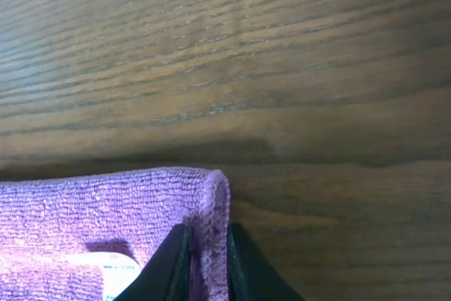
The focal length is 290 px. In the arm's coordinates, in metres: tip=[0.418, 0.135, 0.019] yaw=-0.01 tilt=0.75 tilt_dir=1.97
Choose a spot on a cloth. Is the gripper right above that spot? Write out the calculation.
Cloth: pixel (6, 227)
Where the gripper would land: (208, 244)
Offset right in the image: about -0.106 m
Offset up in the image: about 0.003 m
Image right, in the arm's axes = (cos(yaw), sin(yaw)) = (cos(-0.01), sin(-0.01)) = (1.000, -0.010)
Image up, in the arm's axes = (-sin(yaw), cos(yaw)) = (0.010, 1.000)
Move = offset right * image right + offset up * image up = -0.106 * (1.000, -0.010) + 0.003 * (0.010, 1.000) = (-0.106, 0.004) m
Target = tip + move = (0.418, 0.135) + (-0.106, 0.004) = (0.312, 0.139) m
Length of the move = sqrt((-0.106)^2 + 0.004^2) = 0.106 m
Lined up (within 0.02 m)? 0.106 >= 0.02, so no
